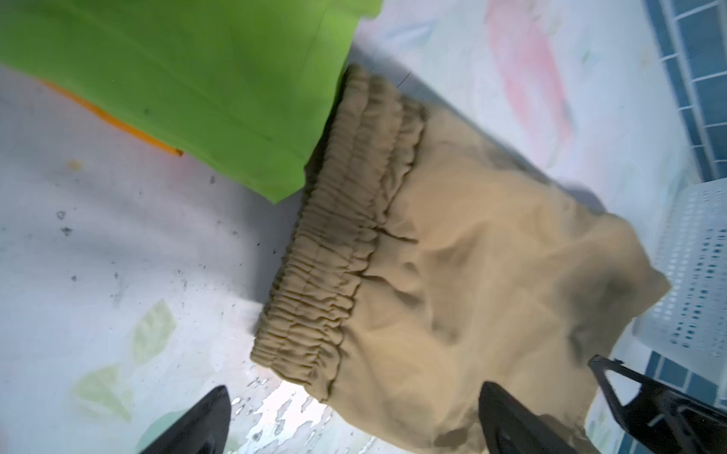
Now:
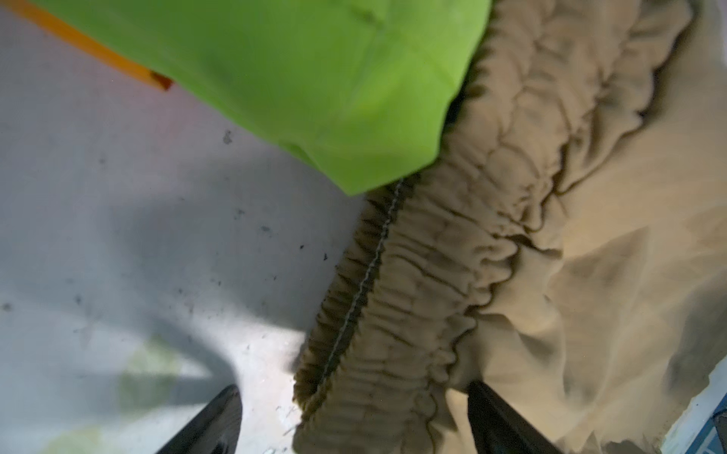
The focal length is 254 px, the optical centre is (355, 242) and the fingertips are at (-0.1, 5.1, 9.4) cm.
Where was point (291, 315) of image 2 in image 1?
[252, 291]
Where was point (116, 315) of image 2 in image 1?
[137, 287]
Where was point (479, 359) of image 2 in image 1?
[369, 305]
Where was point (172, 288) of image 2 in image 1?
[173, 269]
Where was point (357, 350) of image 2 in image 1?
[283, 286]
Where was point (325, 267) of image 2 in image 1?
[275, 258]
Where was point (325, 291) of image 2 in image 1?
[275, 275]
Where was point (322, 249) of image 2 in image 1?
[271, 246]
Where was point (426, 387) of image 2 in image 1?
[333, 319]
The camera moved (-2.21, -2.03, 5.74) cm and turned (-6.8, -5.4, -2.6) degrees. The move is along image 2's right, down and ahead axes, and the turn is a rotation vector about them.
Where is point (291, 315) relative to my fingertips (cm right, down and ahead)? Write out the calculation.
Same point in image 1: (252, 291)
Lens distortion: small
Without the rotation = (252, 291) rotated by (6.8, 5.4, 2.6) degrees = (279, 255)
Shift in y = 255 − 315 = -60 px
Pixels from centre = 255 − 242 = 13 px
Depth = (focal length × move down − pixels from centre × move ahead) / shift = (254 × (-2.03) − 13 × 5.74) / (-60) = (-515.62 − 74.62) / (-60) = -590.24 / (-60) = 9.8 cm
Right of the camera ≈ -2.5 cm
Down from the camera ≈ 2.6 cm
Offset = (right, down, depth) − fingertips = (-2.5, 2.6, 9.8) − (-0.1, 5.1, 9.4) = (-2.4, -2.5, 0.4) cm
Would closing now pinch that exact spot? no
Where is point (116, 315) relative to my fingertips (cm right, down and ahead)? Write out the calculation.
Same point in image 1: (137, 287)
Lens distortion: small
Without the rotation = (137, 287) rotated by (6.8, 5.4, 2.6) degrees = (177, 246)
Shift in y = 246 − 315 = -69 px
Pixels from centre = 246 − 242 = 4 px
Depth = (focal length × move down − pixels from centre × move ahead) / shift = (254 × (-2.03) − 4 × 5.74) / (-69) = (-515.62 − 22.96) / (-69) = -538.58 / (-69) = 7.8 cm
Right of the camera ≈ -7.4 cm
Down from the camera ≈ 2.1 cm
Offset = (right, down, depth) − fingertips = (-7.4, 2.1, 7.8) − (-0.1, 5.1, 9.4) = (-7.3, -3.0, -1.6) cm
Would closing now pinch that exact spot? no
